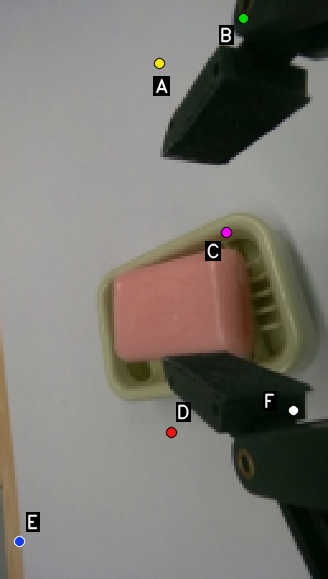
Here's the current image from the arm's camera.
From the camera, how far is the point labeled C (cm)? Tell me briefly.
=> It's 15.7 cm away.
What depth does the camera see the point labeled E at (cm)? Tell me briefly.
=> Close to 27.5 cm.
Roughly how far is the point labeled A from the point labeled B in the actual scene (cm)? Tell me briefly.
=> Roughly 21.4 cm in a straight line.
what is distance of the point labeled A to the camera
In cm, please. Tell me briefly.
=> 23.7 cm from the camera.
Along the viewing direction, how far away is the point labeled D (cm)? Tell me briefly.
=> 19.5 cm or so.
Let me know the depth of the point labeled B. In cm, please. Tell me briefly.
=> It's 6.4 cm away.
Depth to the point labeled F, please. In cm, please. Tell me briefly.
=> Somewhere near 7.1 cm.
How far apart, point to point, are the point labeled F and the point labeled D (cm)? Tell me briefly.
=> ~14.3 cm
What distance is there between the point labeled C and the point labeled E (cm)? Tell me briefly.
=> Around 33.5 cm, point to point.
